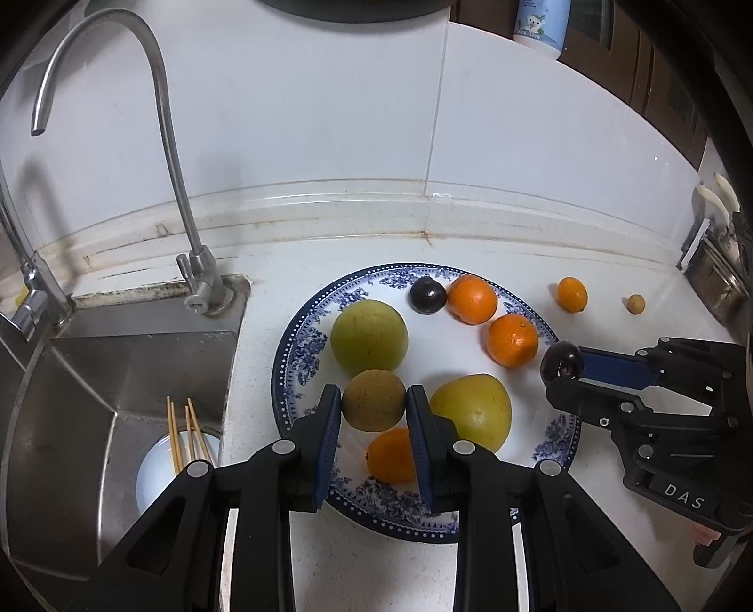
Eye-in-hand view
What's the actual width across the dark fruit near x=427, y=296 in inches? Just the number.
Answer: 1.1
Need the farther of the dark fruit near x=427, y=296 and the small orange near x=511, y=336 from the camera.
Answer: dark fruit
